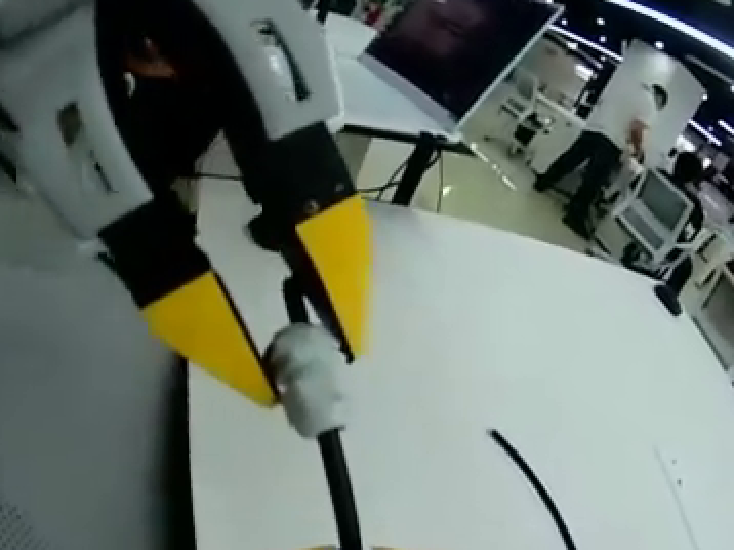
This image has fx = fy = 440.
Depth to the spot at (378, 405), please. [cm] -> about 36.0 centimeters
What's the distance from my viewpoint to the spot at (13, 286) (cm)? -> about 30.4 centimeters
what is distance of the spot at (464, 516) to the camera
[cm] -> about 30.2 centimeters
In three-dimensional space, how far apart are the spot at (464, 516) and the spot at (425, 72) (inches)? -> about 22.9 inches
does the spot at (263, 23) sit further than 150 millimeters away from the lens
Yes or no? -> no
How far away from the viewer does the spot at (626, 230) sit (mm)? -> about 2698 millimeters
